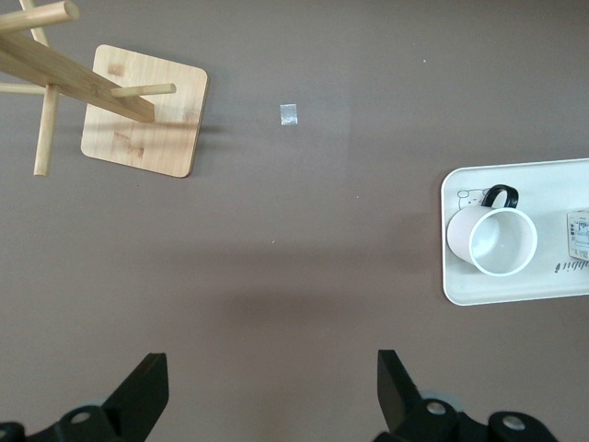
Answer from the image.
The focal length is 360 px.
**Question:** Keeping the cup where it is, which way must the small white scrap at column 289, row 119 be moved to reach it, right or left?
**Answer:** right

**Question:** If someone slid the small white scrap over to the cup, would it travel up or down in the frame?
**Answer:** down

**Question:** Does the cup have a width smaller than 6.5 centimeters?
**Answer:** nope

